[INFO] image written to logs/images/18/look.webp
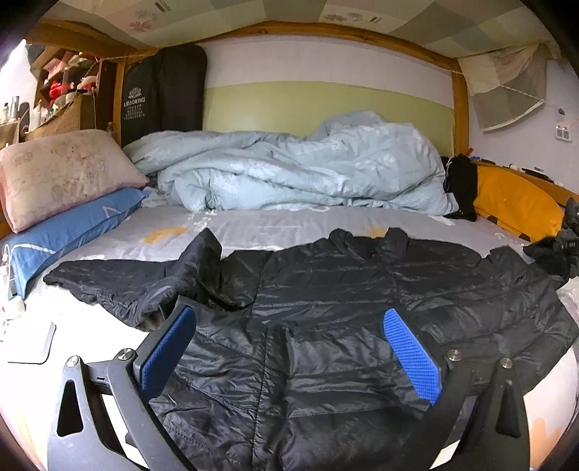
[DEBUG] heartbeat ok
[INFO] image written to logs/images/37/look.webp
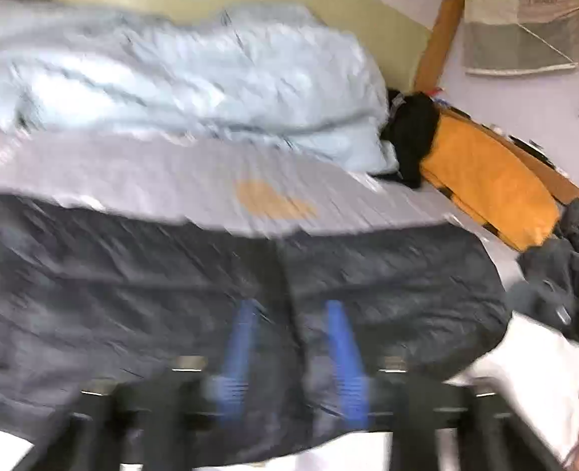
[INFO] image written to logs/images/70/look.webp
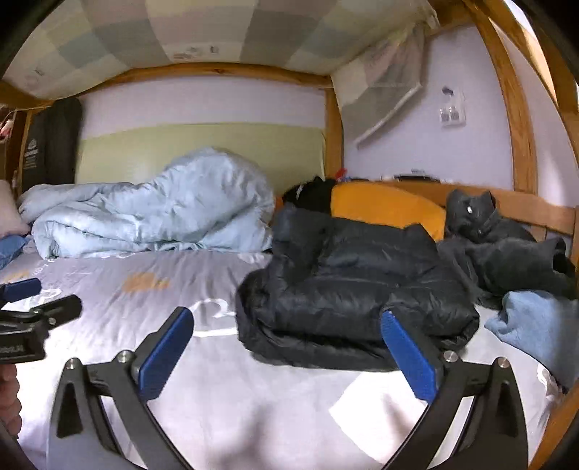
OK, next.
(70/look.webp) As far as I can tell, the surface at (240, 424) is 13.1 cm from the camera.
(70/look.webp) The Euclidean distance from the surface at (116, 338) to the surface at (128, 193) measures 65.6 cm.
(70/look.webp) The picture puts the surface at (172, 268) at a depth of 51.5 cm.
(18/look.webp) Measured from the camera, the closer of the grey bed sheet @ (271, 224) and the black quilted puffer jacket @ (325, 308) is the black quilted puffer jacket.
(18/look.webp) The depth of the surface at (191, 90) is 81.7 cm.
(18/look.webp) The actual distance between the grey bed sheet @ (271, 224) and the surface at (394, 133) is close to 54.5 cm.
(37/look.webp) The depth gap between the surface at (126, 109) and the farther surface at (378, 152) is 23.8 cm.
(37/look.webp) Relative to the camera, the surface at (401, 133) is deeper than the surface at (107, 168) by 43.1 cm.
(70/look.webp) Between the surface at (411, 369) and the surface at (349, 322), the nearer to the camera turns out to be the surface at (411, 369).
